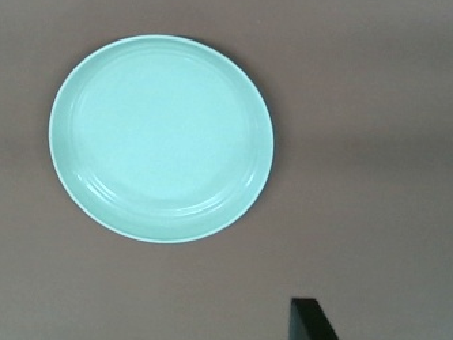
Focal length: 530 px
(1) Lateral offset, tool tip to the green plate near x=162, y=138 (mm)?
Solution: 3 millimetres right
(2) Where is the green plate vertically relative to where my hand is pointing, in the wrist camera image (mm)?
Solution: 4 millimetres up
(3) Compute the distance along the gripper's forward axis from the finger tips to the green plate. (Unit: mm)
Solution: 320 millimetres
